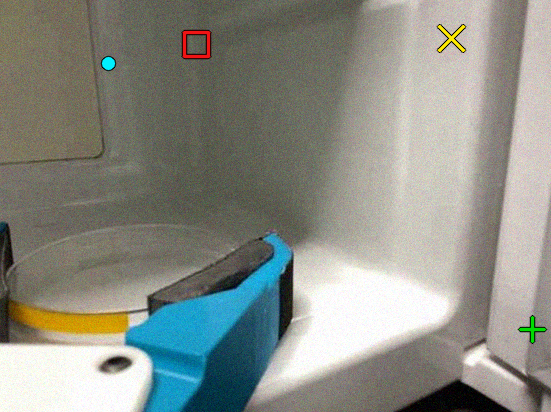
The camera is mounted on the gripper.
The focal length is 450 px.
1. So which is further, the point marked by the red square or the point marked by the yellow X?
point marked by the red square
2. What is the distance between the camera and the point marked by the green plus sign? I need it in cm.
17.1
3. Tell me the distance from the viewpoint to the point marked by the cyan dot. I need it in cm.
34.7
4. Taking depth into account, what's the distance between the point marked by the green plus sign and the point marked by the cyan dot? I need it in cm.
32.8
